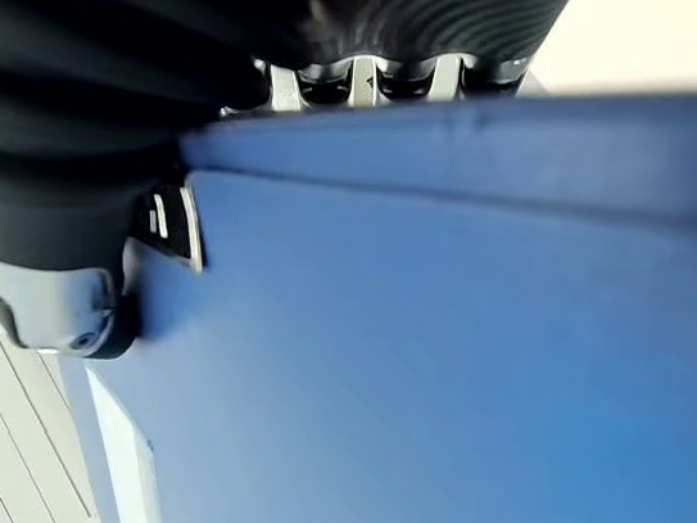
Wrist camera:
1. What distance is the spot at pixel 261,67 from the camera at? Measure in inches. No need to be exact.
3 in
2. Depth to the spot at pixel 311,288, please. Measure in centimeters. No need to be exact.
6 cm
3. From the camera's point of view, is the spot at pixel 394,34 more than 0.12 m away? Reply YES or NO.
NO
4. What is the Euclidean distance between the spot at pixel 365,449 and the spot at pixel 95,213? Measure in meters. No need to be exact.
0.07 m
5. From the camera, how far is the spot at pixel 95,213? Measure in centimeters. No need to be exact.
7 cm
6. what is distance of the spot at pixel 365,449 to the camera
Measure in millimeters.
62 mm
